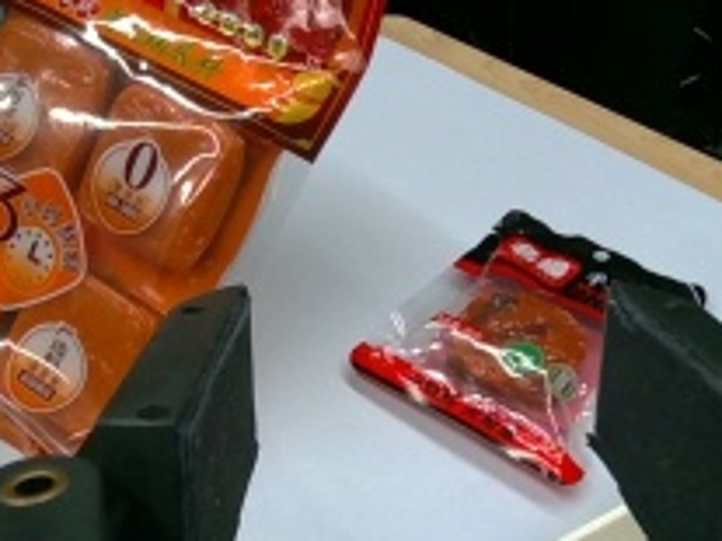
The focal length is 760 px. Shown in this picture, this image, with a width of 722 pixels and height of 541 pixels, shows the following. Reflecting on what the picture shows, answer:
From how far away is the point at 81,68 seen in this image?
11.68 inches

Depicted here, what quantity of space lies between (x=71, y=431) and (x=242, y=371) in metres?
0.218

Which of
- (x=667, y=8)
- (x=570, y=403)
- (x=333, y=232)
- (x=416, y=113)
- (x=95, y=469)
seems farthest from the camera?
(x=667, y=8)

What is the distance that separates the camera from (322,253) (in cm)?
42.3

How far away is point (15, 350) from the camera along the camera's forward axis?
0.297 meters

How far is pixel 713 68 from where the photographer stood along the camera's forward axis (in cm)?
173.5

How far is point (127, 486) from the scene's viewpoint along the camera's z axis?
2.78 inches

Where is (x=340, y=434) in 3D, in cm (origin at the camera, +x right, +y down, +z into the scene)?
(-0.9, 7.0, 32.3)

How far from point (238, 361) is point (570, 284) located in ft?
1.039

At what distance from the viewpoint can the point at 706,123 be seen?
1.781m

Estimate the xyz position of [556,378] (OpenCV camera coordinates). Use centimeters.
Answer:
(8.4, 4.6, 32.4)

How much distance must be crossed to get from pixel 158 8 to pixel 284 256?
0.534ft

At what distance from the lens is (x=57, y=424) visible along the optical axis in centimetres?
28.7

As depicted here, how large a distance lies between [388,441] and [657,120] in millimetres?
1574

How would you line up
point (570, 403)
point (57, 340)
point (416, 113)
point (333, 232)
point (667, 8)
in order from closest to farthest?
point (57, 340)
point (570, 403)
point (333, 232)
point (416, 113)
point (667, 8)

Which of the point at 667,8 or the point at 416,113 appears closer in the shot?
the point at 416,113

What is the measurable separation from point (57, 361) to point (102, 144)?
0.085 m

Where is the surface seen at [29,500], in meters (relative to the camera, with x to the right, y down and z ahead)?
(-0.028, 0.020, 0.064)

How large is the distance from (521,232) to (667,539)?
1.132 feet

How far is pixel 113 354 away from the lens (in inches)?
11.11

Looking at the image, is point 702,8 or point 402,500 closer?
point 402,500

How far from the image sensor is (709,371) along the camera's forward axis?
76mm

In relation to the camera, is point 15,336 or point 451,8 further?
point 451,8
